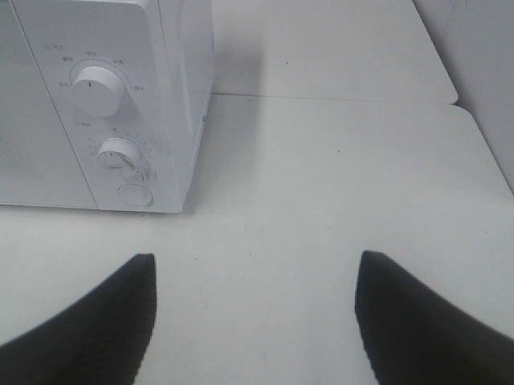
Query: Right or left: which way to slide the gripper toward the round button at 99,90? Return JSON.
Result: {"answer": "left"}
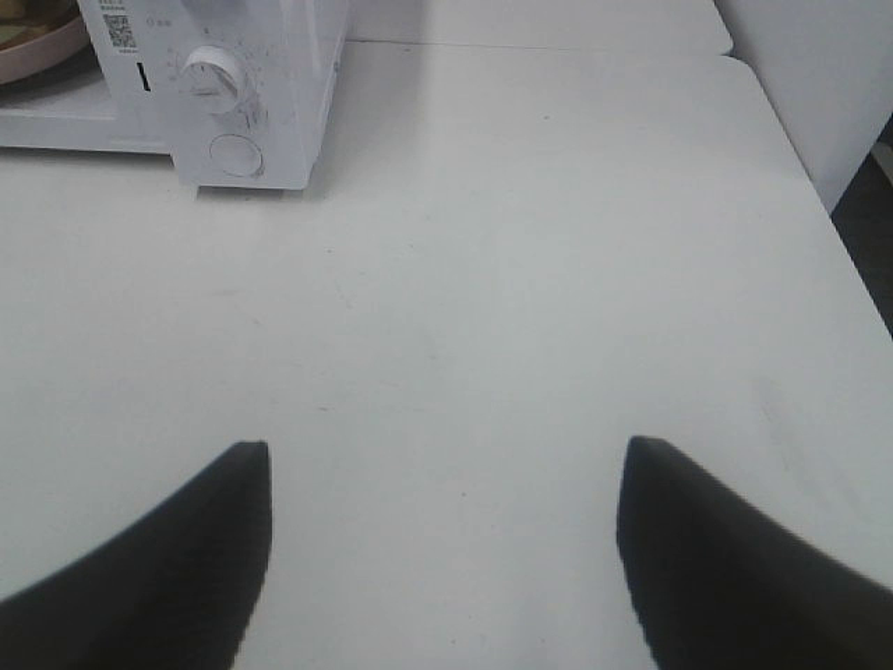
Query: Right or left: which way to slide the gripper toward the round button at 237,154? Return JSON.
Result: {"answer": "left"}
